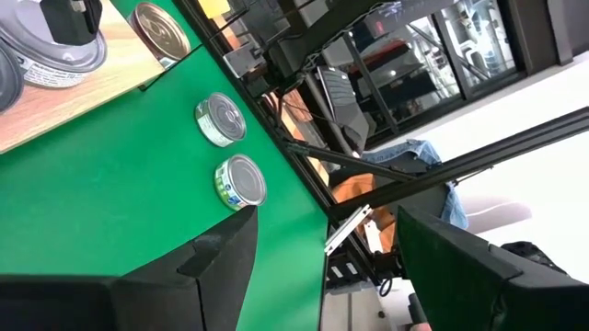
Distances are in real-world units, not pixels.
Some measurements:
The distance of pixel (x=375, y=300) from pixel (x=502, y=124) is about 6.8 ft.
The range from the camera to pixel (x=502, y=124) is 9.5 ft.
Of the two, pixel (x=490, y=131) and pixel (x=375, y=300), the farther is pixel (x=490, y=131).
